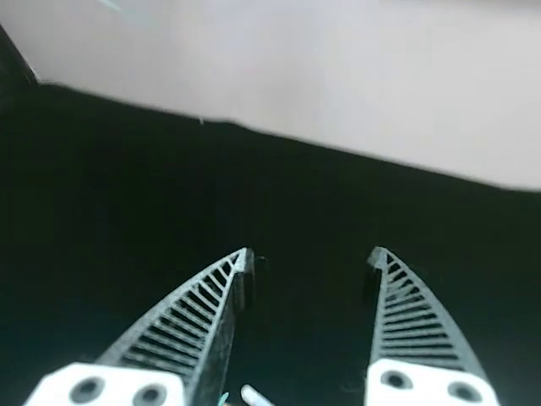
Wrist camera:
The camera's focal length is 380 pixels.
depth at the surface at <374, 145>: 50.3 cm
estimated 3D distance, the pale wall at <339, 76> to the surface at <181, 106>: 26.7 cm
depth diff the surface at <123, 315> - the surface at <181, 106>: -15.6 cm
